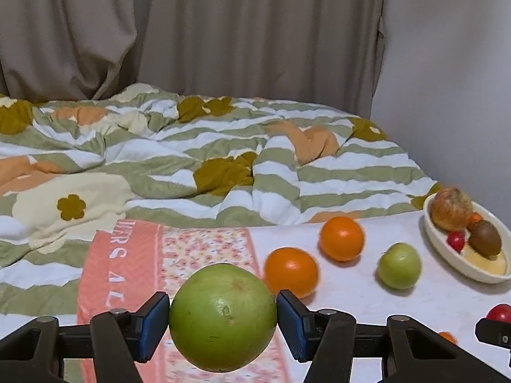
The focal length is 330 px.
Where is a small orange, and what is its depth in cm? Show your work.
Location: (290, 267)
Opposite edges: (264, 267), (318, 276)
Size in the image = sqrt((318 - 264)**2 + (276 - 267)**2) = 55 px
Physical size ~ 5.6 cm
Depth = focal length * physical size / size in the image = 330 * 5.6 / 55 = 33.6 cm
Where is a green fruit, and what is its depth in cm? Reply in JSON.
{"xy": [399, 265], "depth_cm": 33.7}
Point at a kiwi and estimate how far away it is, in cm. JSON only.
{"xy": [485, 239], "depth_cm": 39.2}
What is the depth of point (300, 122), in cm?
117.2
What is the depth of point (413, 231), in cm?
44.7
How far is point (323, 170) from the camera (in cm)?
93.6
